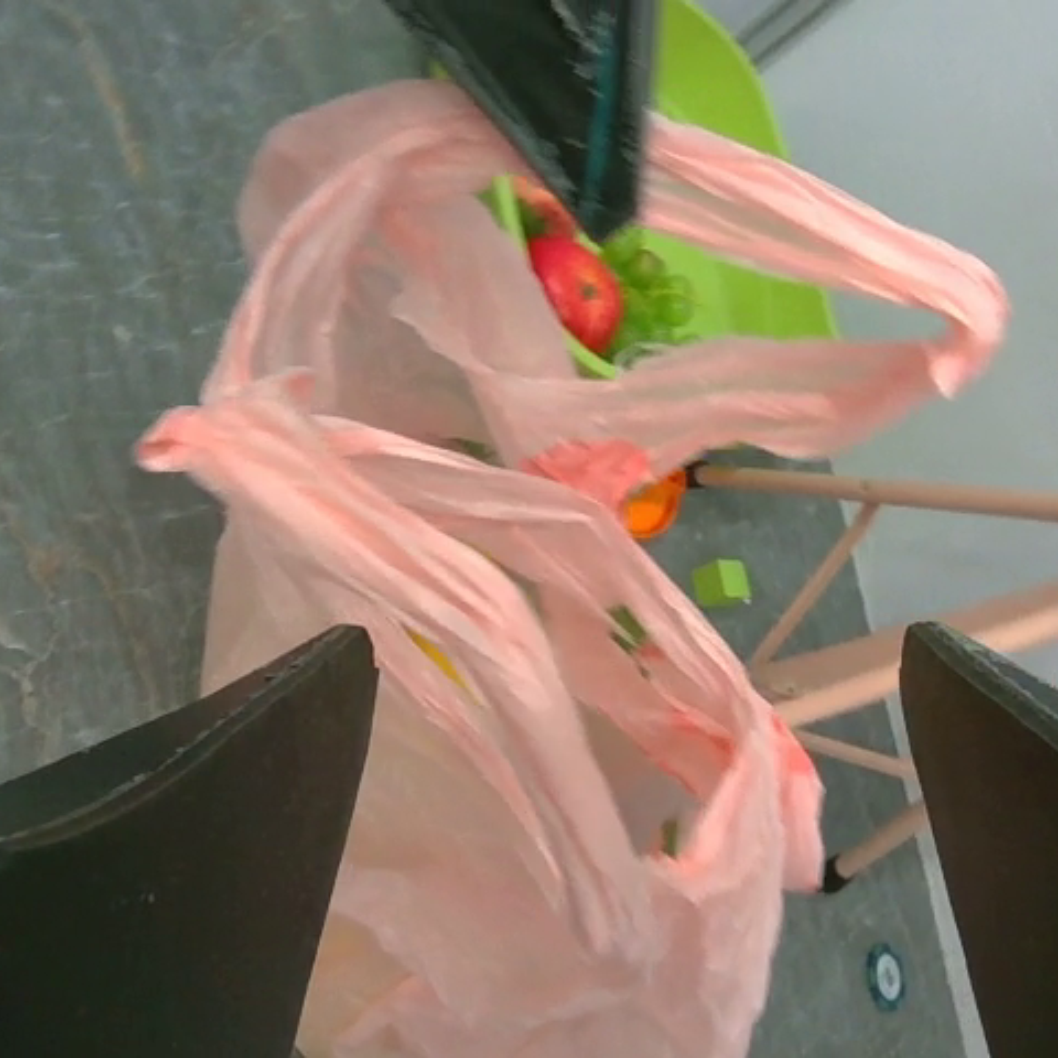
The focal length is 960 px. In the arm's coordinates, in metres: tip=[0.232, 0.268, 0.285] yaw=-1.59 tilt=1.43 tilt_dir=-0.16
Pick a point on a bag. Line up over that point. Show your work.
Bag: pixel (468, 598)
Going straight down, the gripper lands at: (61, 846)
Offset right in the image ≈ -0.003 m
Offset up in the image ≈ 0.020 m
Image right, in the arm's axes = (cos(yaw), sin(yaw)) = (cos(-1.59), sin(-1.59)) = (-0.019, -1.000)
Image up, in the arm's axes = (-sin(yaw), cos(yaw)) = (1.000, -0.019)
Move = offset right × image right + offset up × image up = -0.003 × (-0.019, -1.000) + 0.020 × (1.000, -0.019) = (0.020, 0.003) m
New position = tip + move = (0.232, 0.268) + (0.020, 0.003) = (0.252, 0.271) m
Length of the move = √(0.020² + 0.003²) = 0.02022 m
Lined up before moving (within 0.02 m)? 0.02022 ≥ 0.02, so no
